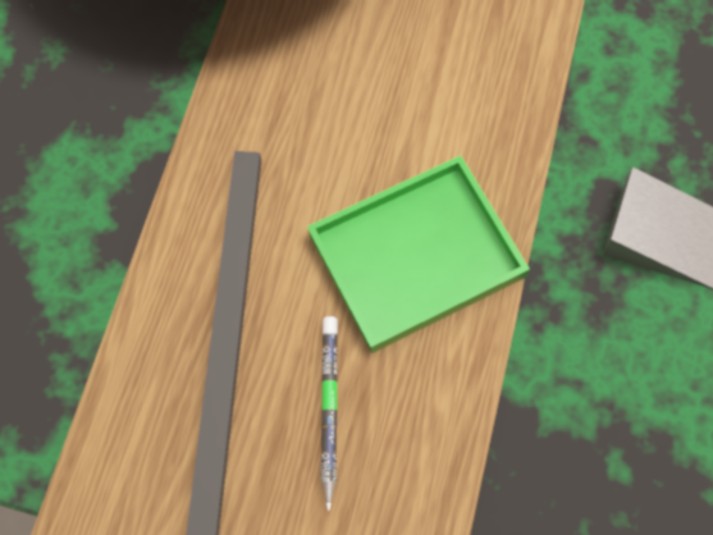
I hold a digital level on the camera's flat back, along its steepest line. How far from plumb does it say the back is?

roughly 68°

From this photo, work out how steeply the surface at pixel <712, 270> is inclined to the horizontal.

roughly 17°

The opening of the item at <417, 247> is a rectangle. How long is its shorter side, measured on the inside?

roughly 3 in

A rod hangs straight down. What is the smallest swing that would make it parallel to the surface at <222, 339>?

roughly 90°

